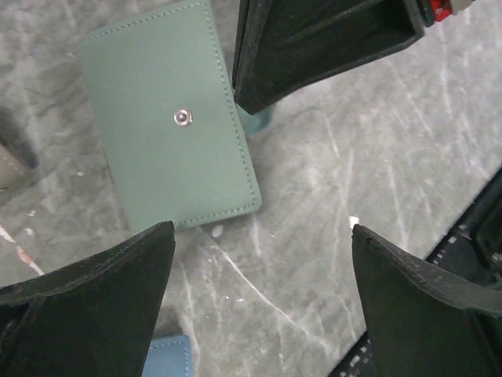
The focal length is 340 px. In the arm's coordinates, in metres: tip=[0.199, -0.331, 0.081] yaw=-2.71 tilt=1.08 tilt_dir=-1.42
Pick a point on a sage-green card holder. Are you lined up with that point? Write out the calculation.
Sage-green card holder: pixel (155, 75)
Spot straight below the gripper: (215, 230)
Offset right in the picture ≈ -0.045 m
Offset up in the picture ≈ 0.072 m
Picture right, in the arm's axes = (cos(yaw), sin(yaw)) = (cos(-2.71), sin(-2.71)) = (-0.908, -0.418)
Picture up, in the arm's axes = (-sin(yaw), cos(yaw)) = (0.418, -0.908)
Move = offset right * picture right + offset up * picture up = -0.045 * (-0.908, -0.418) + 0.072 * (0.418, -0.908) = (0.071, -0.047) m
Target = tip + move = (0.199, -0.331) + (0.071, -0.047) = (0.270, -0.378) m
Length of the move = sqrt(0.071^2 + (-0.047)^2) = 0.085 m
Lined up (within 0.02 m)? 0.085 >= 0.02, so no
